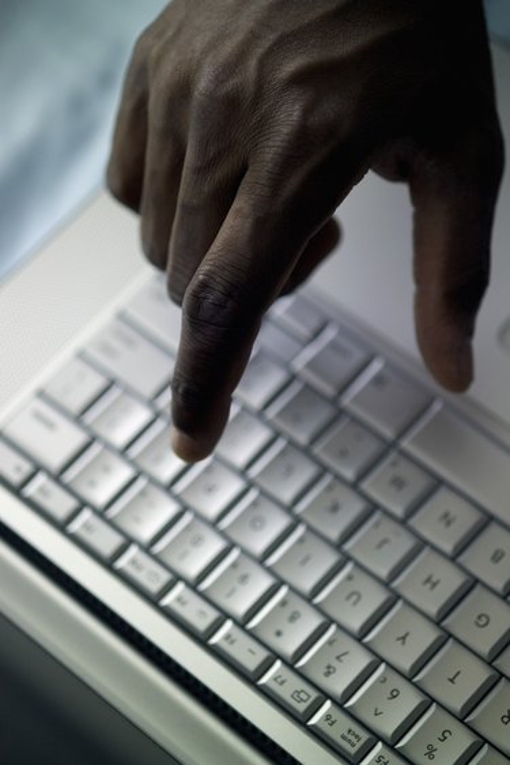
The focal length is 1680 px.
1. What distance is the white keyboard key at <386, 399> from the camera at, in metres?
That's 0.523 m.
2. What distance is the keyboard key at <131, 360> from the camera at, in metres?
That's 0.532 m.
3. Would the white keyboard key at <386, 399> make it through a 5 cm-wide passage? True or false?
True
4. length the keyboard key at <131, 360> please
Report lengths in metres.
0.027 m end to end.
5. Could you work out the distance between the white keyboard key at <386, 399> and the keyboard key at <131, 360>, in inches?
approx 3.2 in
